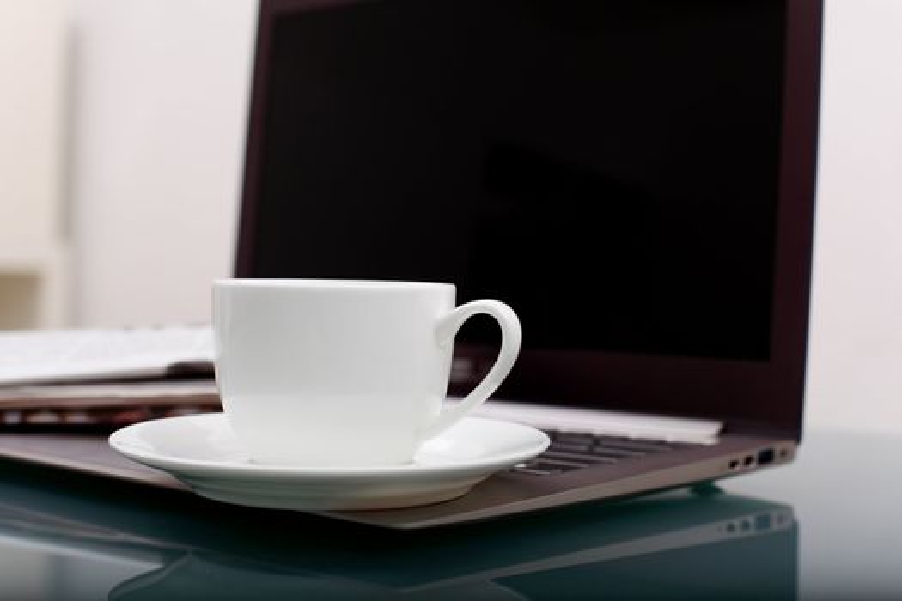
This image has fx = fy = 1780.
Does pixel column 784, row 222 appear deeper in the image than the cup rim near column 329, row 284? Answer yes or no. yes
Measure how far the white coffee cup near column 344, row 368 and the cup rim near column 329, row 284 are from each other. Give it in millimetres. roughly 31 mm
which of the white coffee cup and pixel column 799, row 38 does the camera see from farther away pixel column 799, row 38
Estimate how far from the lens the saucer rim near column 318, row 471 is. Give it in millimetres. roughly 574 mm
